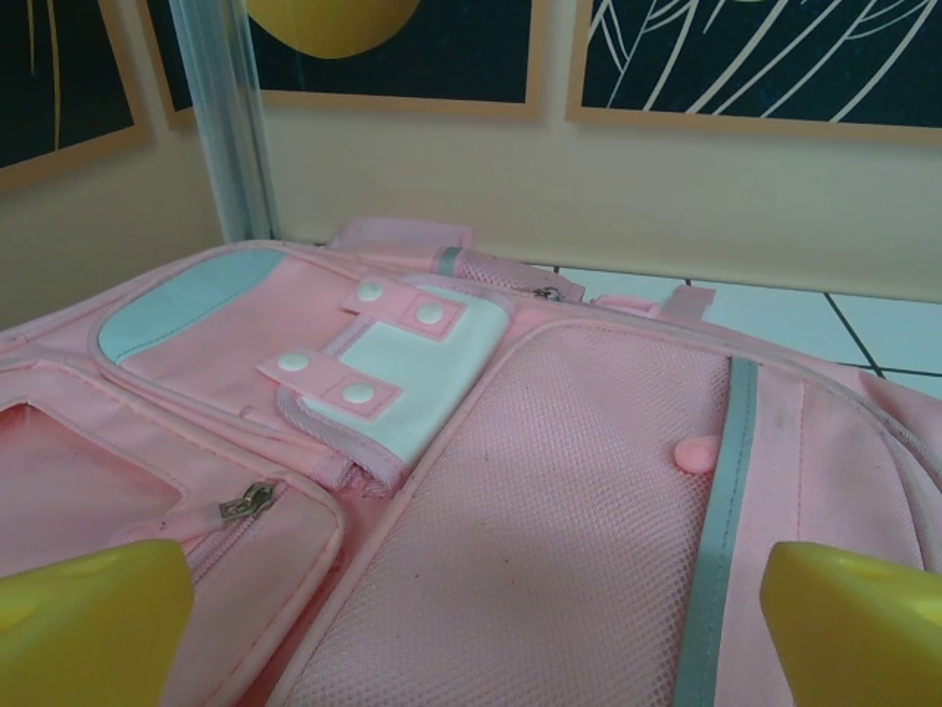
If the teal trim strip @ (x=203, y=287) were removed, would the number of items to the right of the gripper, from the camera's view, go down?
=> no
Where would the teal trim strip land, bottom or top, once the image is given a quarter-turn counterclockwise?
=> bottom
